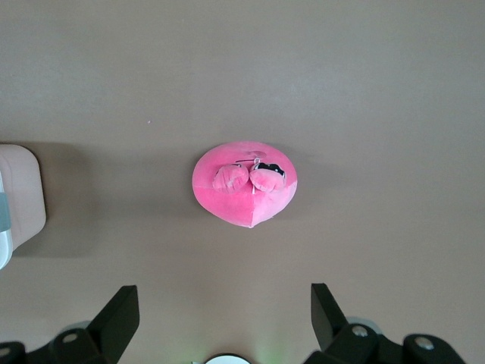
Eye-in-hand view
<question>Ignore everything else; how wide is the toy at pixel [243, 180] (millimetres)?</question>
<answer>Approximately 174 mm.</answer>
